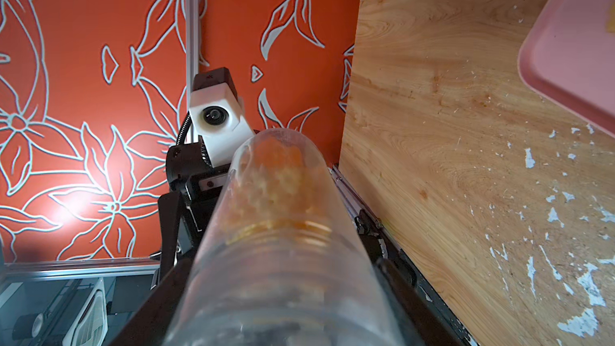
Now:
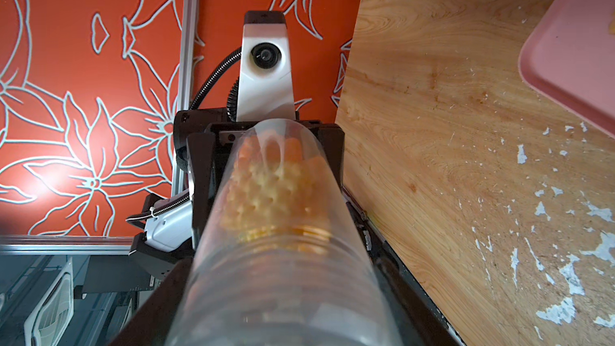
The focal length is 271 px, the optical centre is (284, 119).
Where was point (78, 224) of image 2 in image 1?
[102, 247]
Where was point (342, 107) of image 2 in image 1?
[349, 113]
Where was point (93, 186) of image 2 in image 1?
[113, 210]
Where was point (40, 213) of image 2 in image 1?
[67, 239]
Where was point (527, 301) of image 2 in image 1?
[547, 312]
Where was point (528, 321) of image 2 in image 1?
[549, 333]
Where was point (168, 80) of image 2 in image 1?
[177, 102]
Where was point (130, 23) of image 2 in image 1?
[137, 51]
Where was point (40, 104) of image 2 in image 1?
[60, 136]
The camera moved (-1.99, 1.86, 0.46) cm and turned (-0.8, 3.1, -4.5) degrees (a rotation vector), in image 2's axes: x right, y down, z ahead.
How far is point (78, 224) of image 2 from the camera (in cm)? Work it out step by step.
Match in image 1: (102, 247)
Lens distortion: small, but non-square pixels can throw off triangulation
Depth by eye ~ 75.0 cm
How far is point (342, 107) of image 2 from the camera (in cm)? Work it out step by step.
Match in image 1: (349, 113)
Lens distortion: small
With the camera's turn undone = (349, 113) rotated by (0.8, -3.1, 4.5) degrees = (334, 114)
Parallax in x = 334 - 342 = -8 px, too small to triangulate
Depth by eye ~ 74.0 cm
